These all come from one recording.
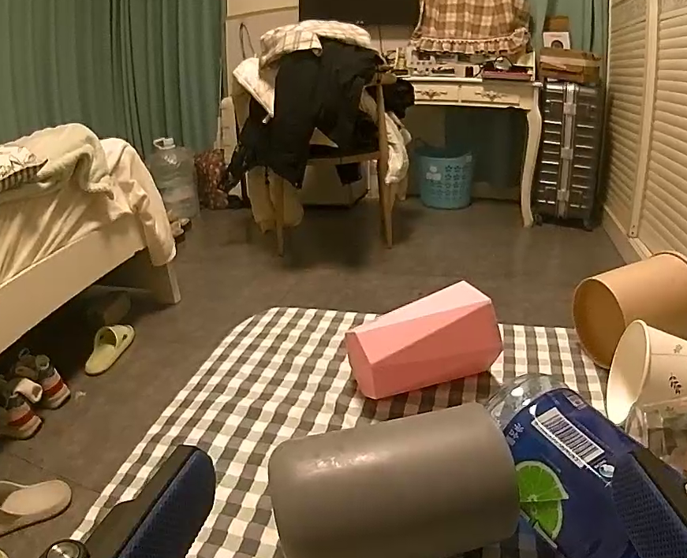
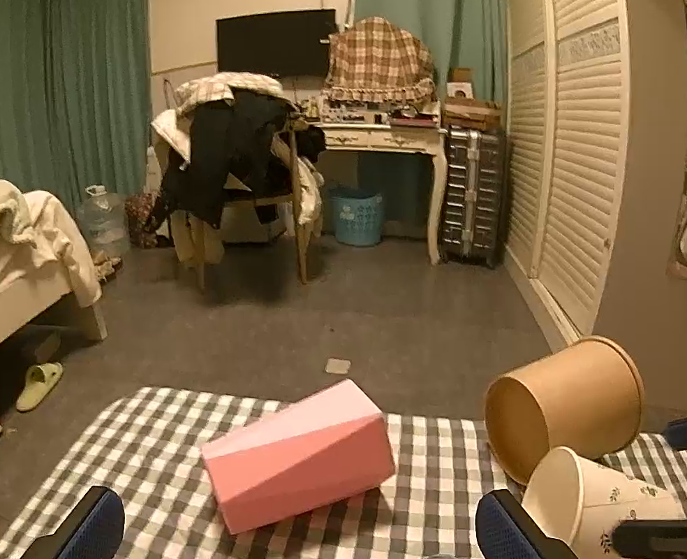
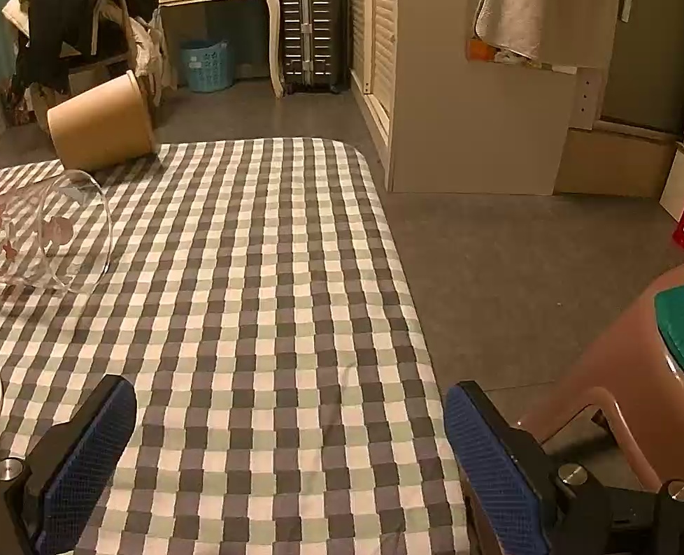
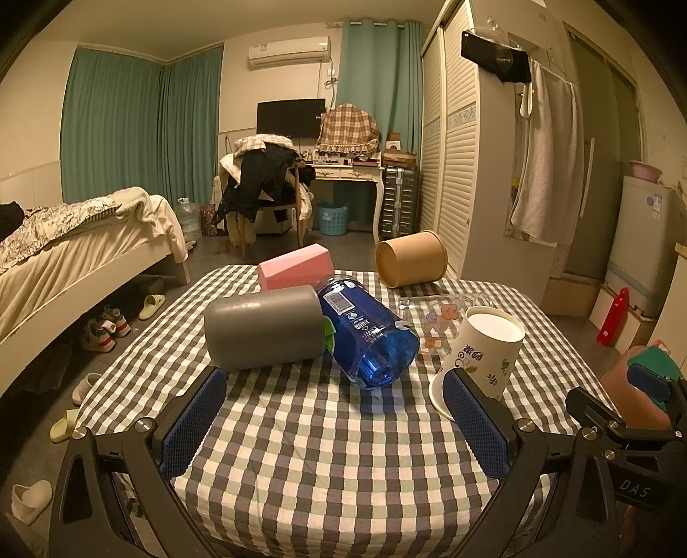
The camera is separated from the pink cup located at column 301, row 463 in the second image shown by 8 inches.
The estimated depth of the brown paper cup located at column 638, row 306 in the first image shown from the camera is 12 inches.
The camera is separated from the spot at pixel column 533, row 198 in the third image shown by 54 inches.
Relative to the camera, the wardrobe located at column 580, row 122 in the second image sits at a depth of 51 inches.
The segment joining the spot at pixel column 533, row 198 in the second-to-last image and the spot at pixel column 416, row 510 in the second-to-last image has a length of 56 inches.
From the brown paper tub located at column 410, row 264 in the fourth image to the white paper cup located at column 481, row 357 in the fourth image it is 9 inches.
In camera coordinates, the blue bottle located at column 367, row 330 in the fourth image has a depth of 8 inches.
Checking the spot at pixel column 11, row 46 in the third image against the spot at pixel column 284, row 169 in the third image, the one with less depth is the spot at pixel column 284, row 169 in the third image.
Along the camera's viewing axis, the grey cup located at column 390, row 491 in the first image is 7 inches out.
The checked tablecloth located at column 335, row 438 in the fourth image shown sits 7 inches from the camera.
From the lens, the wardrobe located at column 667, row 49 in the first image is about 52 inches away.
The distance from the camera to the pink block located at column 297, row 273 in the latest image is 14 inches.
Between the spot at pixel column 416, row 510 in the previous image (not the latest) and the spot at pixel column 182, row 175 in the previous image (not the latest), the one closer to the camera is the spot at pixel column 416, row 510 in the previous image (not the latest).
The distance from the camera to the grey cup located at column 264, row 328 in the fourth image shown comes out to 8 inches.
